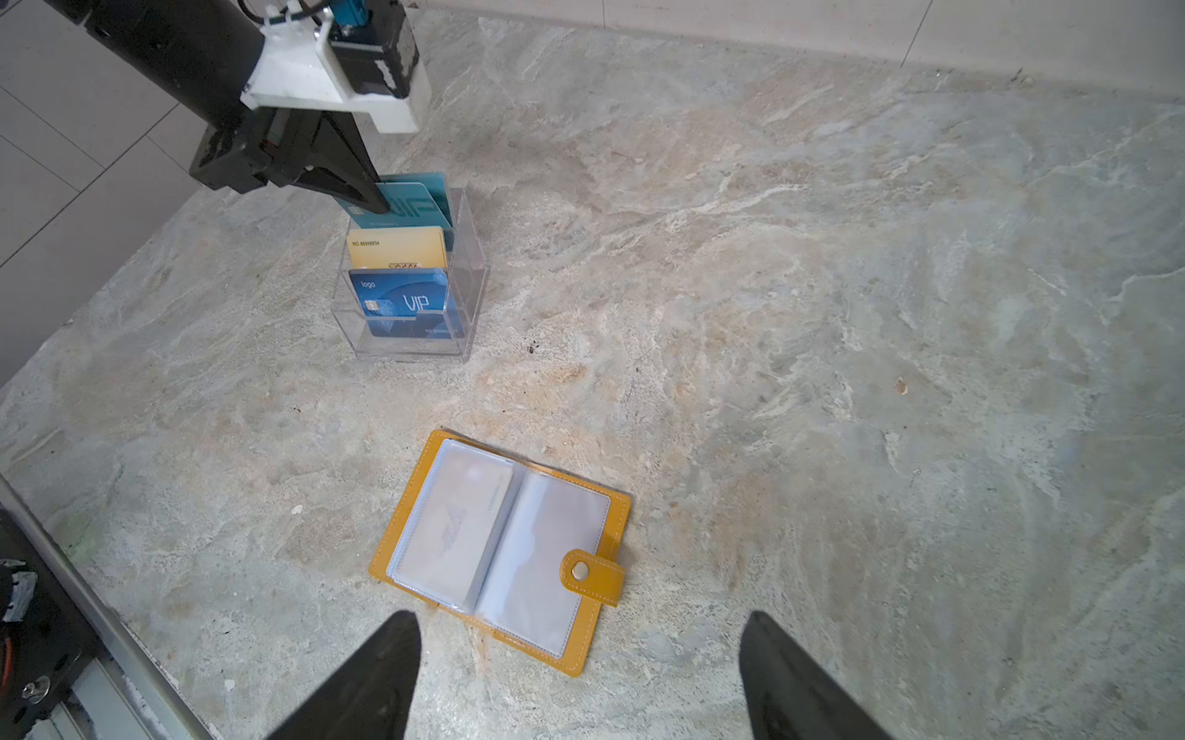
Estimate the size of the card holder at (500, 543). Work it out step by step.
Real span: about 16.9 cm
Edges: (404, 493), (619, 595)
Span in the image = sqrt((619 - 404)^2 + (595 - 493)^2) = 238 px
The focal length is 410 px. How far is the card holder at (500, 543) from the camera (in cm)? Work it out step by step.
Depth = focal length * real span / span in the image = 410 * 16.9 / 238 = 29.1 cm
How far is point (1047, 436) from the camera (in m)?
0.253
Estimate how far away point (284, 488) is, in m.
0.338
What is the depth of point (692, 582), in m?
0.258
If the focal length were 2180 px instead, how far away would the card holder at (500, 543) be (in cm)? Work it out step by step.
Depth = focal length * real span / span in the image = 2180 * 16.9 / 238 = 154.8 cm
